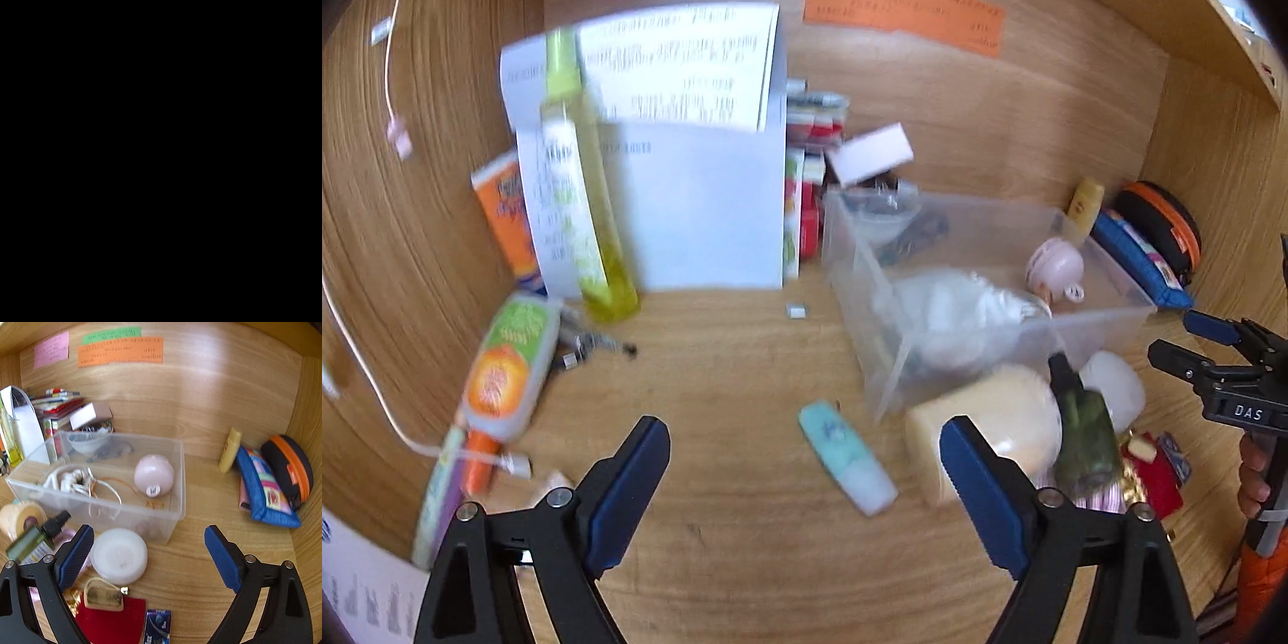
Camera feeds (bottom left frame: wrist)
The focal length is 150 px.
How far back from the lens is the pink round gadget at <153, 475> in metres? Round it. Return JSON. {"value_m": 0.22}
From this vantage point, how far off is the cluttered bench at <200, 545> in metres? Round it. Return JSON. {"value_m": 0.20}
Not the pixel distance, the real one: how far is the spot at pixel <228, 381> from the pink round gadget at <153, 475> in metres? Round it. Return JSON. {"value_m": 0.25}
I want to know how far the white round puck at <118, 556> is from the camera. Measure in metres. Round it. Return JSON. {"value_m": 0.14}
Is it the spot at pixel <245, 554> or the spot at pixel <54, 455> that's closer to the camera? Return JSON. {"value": "spot at pixel <245, 554>"}
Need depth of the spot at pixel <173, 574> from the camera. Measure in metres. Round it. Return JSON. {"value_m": 0.16}
